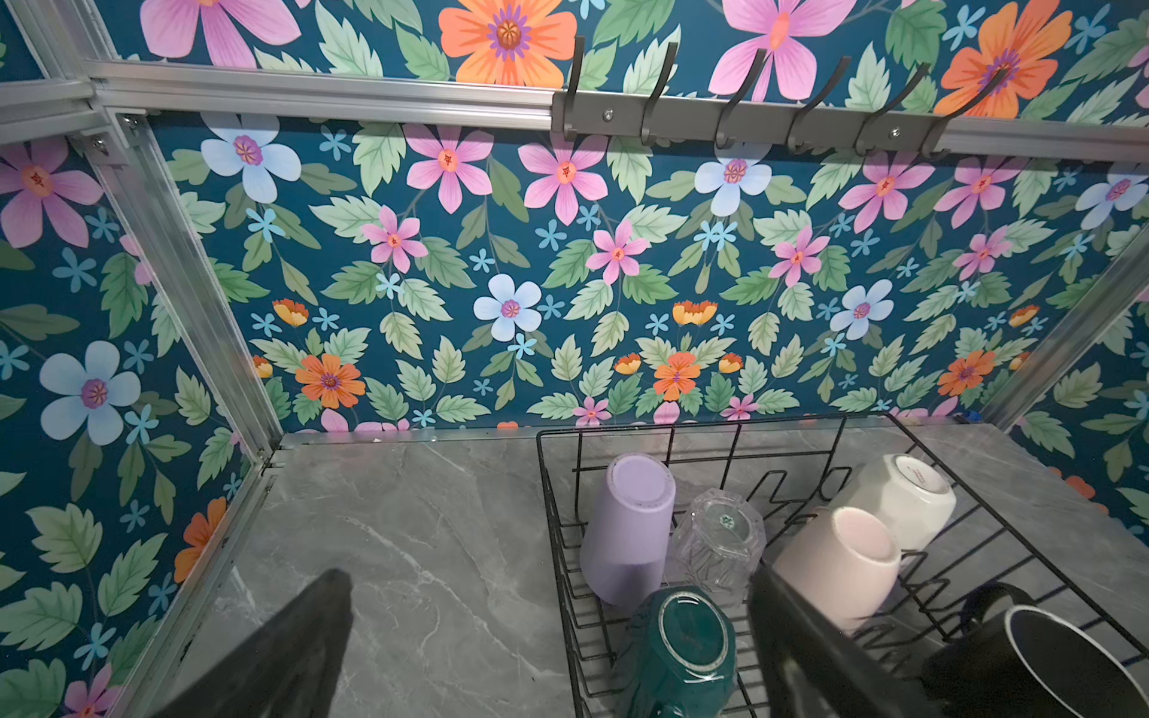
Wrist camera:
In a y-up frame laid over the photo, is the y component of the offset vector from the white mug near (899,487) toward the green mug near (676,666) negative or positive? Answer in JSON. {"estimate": "negative"}
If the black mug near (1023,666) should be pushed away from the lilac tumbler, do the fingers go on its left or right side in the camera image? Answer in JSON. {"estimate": "left"}
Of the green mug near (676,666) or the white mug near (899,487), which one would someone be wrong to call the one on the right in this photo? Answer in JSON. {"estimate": "the green mug"}
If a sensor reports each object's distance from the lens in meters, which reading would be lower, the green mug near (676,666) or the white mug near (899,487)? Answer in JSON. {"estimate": "the green mug"}
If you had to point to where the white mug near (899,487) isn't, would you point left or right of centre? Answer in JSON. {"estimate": "left"}
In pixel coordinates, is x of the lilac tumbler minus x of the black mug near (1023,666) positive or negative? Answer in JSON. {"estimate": "negative"}
